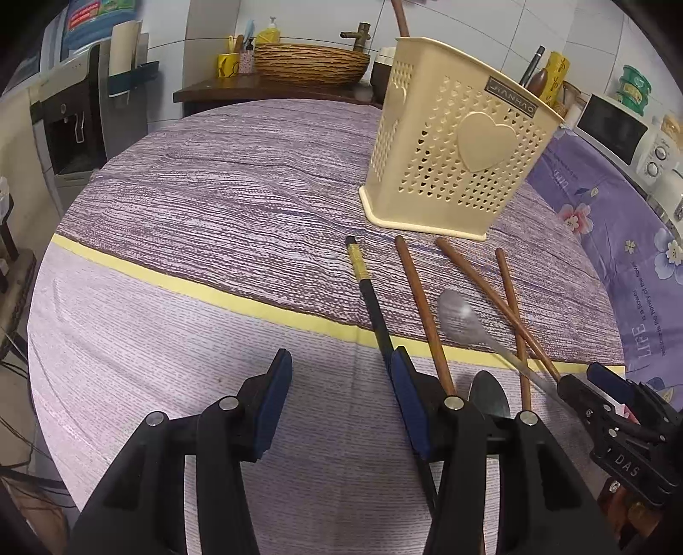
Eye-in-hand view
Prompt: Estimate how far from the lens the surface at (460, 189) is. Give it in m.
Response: 0.188

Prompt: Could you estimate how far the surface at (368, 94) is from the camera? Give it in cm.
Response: 64.3

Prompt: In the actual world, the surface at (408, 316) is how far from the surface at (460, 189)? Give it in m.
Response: 0.115

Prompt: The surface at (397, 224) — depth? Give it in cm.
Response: 21.3

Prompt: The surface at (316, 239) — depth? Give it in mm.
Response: 188

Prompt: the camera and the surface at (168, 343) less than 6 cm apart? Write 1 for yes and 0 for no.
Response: 0

